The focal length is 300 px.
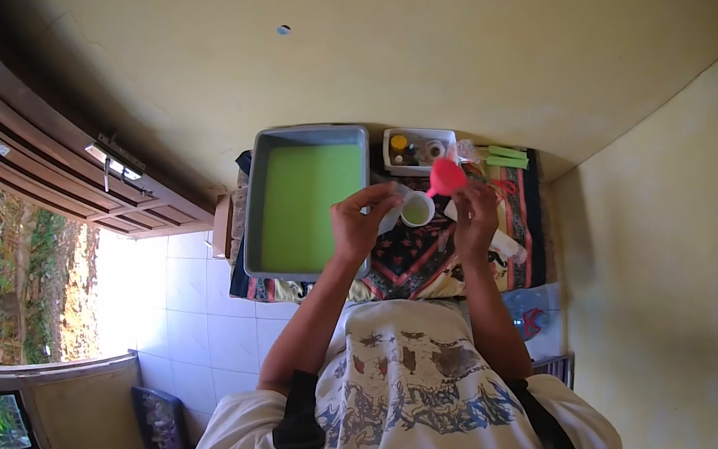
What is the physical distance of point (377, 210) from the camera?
0.444 metres

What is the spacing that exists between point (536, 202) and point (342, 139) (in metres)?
0.636

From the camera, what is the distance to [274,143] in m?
0.801

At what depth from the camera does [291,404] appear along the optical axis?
0.971 feet

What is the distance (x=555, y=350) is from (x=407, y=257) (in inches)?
36.73

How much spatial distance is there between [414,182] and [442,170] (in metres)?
0.317

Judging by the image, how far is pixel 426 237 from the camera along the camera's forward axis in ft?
2.677

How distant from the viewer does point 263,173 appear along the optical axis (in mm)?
802

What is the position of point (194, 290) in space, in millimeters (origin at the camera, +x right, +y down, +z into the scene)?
(-960, 381, 1514)

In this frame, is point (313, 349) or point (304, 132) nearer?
point (313, 349)

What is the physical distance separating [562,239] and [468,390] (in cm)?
117.1

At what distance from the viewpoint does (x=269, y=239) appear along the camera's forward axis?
0.870 m

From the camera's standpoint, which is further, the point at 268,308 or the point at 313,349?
the point at 268,308

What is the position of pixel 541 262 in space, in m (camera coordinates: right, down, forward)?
(0.564, 0.122, 0.801)

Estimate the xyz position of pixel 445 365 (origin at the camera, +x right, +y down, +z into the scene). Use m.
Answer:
(0.111, 0.189, 0.353)

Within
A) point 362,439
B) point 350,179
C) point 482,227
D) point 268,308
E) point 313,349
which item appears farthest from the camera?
point 268,308

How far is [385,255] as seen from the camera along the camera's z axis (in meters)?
0.814

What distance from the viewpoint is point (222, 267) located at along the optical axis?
151.5 cm

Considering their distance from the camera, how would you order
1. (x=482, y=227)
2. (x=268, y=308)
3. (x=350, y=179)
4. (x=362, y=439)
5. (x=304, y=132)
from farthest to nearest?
(x=268, y=308)
(x=350, y=179)
(x=304, y=132)
(x=482, y=227)
(x=362, y=439)

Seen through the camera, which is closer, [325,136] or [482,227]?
[482,227]

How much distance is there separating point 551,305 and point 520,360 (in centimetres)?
97.1

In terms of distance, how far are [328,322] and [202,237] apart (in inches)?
54.88

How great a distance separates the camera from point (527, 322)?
0.962 m
